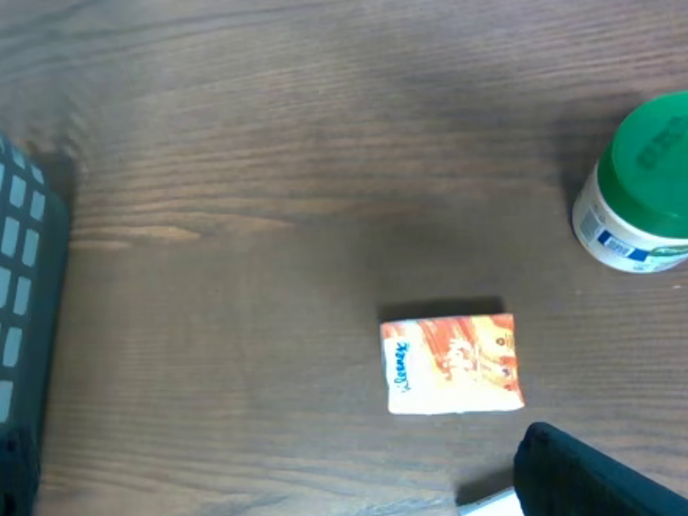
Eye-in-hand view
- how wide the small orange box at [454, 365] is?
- Roughly 7.1 cm
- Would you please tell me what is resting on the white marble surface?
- The surface is actually brown wood grain.
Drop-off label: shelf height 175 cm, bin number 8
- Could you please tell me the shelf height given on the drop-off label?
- 175 cm
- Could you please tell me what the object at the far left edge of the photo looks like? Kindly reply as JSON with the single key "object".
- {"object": "dark basket with a grid of openings"}
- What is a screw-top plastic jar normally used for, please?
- It is normally used for storing things such as food or spices and keeping them sealed.
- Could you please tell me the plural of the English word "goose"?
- Geese
